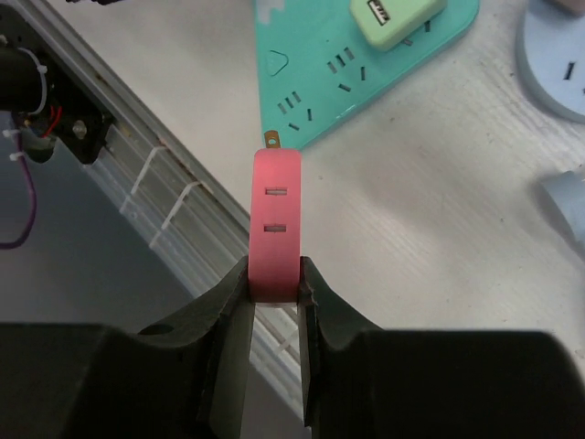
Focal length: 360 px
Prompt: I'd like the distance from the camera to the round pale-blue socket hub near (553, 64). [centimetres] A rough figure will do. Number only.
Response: 17

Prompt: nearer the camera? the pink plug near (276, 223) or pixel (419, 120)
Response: pink plug near (276, 223)

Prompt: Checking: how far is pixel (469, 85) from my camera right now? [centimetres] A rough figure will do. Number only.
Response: 22

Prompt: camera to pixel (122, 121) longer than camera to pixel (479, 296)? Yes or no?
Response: Yes

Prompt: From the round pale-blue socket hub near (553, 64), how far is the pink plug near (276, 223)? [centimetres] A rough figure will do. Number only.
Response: 17

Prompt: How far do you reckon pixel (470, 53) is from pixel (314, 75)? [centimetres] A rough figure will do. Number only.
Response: 9

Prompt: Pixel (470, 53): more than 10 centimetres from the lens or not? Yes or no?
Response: Yes

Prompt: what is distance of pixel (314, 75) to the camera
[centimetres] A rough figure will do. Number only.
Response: 22

